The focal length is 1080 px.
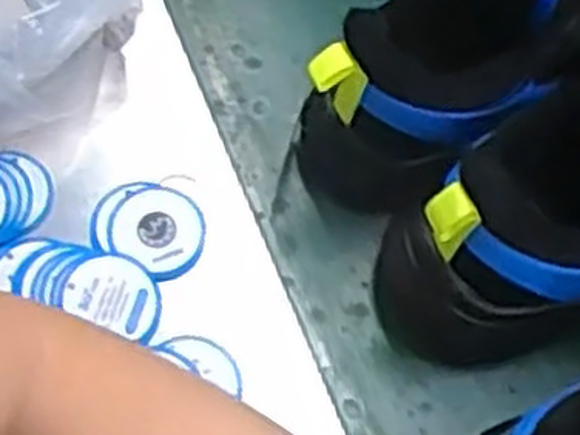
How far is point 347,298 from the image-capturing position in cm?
56.5

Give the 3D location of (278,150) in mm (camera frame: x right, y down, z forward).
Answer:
(-6, -37, 596)

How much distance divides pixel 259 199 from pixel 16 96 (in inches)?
5.66

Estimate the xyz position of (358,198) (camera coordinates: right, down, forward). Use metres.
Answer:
(0.036, -0.011, 0.584)

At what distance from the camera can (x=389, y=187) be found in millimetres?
569

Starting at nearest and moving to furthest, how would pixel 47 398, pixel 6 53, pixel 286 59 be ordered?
1. pixel 47 398
2. pixel 6 53
3. pixel 286 59

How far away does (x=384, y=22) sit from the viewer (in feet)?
1.687

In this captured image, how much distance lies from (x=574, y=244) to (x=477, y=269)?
4.5cm

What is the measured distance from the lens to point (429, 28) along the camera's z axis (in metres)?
0.537

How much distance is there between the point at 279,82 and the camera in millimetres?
620

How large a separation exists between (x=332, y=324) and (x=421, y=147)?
3.94 inches

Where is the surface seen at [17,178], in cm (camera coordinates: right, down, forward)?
(-13.6, -1.9, 53.4)

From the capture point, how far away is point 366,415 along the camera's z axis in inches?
21.22

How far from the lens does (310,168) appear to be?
23.83 inches

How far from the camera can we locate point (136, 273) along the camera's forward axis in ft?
1.686

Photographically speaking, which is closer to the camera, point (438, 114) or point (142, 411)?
point (142, 411)

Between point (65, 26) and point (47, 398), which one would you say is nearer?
point (47, 398)

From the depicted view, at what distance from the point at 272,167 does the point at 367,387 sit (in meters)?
0.128

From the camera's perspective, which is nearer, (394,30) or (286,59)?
(394,30)

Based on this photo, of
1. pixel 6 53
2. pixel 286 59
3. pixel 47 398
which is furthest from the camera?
pixel 286 59

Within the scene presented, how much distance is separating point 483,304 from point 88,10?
23.7 cm

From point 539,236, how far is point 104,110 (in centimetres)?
25.5

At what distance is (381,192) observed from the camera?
57.3 cm
